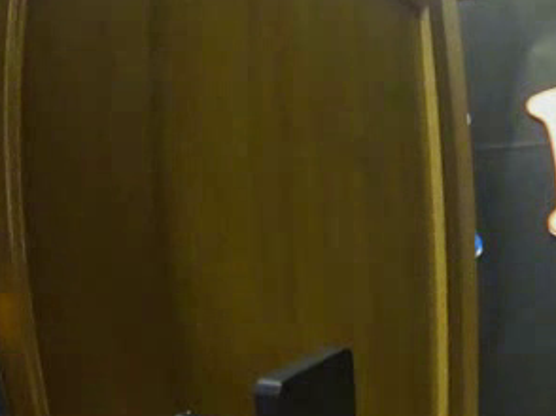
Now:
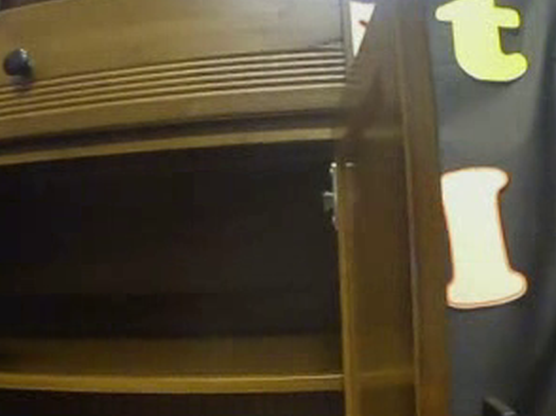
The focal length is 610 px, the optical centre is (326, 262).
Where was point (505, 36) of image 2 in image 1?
out of view
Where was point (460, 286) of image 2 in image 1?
out of view
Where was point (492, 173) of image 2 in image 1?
out of view
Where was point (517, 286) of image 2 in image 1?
out of view
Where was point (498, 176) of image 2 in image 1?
out of view
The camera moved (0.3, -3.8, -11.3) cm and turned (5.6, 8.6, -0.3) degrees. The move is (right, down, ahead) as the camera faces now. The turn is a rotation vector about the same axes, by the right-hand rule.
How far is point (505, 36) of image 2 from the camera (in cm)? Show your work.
In image 1: out of view, so can't triangulate
Depth by eye ≈ 119.3 cm
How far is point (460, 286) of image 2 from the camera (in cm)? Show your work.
In image 1: out of view, so can't triangulate
Depth by eye ≈ 111.7 cm
